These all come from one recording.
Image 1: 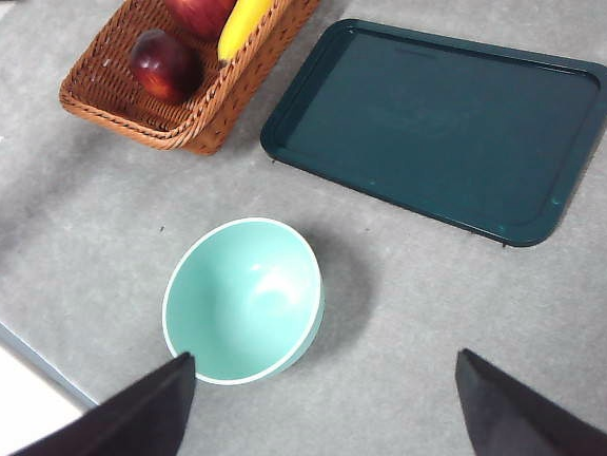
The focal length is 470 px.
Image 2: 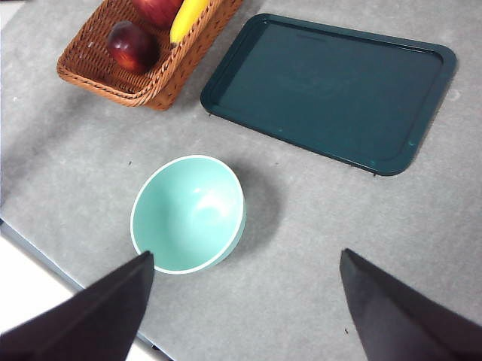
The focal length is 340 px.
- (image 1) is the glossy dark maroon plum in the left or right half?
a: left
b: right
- a
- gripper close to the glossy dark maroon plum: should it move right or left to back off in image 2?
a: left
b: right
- b
